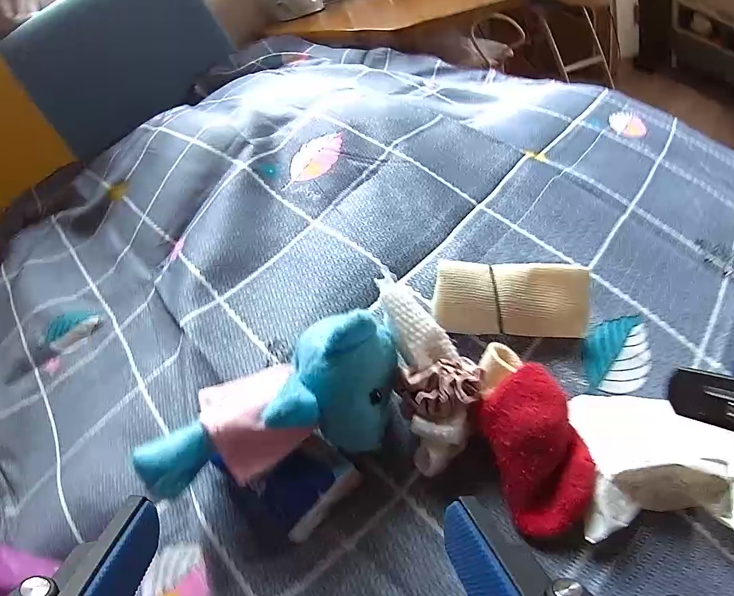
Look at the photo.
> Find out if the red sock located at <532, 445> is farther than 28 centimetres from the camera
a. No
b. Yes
a
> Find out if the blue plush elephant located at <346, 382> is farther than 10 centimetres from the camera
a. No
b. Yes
b
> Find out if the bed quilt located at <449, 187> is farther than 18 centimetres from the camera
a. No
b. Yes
b
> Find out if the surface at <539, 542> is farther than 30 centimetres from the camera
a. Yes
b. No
b
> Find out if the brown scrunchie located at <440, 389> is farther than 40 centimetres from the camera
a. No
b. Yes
a
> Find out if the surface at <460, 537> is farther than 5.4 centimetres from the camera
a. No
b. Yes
b
